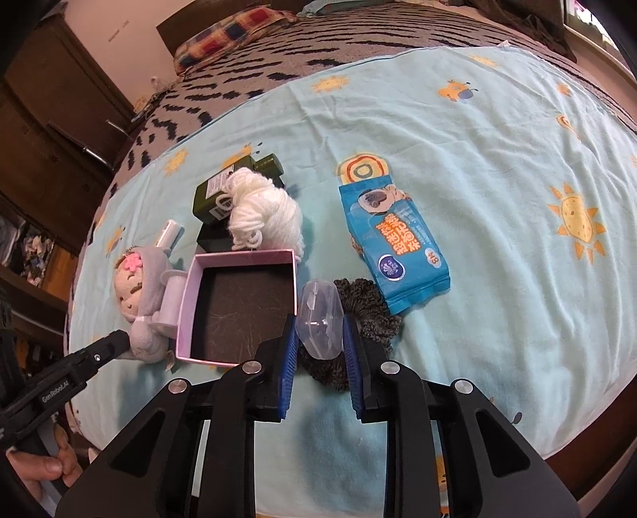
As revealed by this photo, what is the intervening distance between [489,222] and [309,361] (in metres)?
0.148

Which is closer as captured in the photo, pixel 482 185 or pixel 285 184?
pixel 482 185

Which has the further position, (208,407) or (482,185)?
(482,185)

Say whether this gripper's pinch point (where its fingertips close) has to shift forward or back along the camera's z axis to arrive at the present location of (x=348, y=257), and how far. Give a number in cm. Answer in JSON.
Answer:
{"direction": "forward", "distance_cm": 3.7}

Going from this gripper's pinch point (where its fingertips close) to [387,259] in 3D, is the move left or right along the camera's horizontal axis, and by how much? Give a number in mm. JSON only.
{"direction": "right", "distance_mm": 38}

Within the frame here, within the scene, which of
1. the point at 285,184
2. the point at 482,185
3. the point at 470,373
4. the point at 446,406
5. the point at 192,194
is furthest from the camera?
the point at 192,194

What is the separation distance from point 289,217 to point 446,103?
0.224 meters

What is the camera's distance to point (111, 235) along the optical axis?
1.140 feet

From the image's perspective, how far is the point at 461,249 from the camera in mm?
137

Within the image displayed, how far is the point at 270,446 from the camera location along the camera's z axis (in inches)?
4.94

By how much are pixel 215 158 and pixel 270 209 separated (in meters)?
0.223

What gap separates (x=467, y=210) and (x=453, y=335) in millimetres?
86

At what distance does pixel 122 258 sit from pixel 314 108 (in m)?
0.276

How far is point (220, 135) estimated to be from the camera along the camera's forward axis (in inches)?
13.22

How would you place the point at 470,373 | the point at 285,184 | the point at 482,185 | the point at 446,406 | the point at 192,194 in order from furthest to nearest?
the point at 192,194, the point at 285,184, the point at 482,185, the point at 470,373, the point at 446,406

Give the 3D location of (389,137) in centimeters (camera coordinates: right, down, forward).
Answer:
(6.7, -11.6, 20.1)

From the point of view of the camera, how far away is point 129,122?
113.0 cm

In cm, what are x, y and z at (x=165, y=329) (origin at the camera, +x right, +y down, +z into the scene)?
(-12.0, 5.3, 16.1)

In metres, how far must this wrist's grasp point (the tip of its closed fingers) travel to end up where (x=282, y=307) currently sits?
0.041

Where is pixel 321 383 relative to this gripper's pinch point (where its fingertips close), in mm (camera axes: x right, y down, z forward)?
(1, 36, 5)

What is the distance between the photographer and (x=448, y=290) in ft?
0.429

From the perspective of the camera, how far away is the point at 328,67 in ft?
1.115

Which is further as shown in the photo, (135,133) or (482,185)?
(135,133)

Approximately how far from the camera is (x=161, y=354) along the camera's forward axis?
169 mm

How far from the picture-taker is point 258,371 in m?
0.075

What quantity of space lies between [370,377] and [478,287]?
9.5 cm

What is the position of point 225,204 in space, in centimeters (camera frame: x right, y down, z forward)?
(-7.1, -4.5, 17.6)
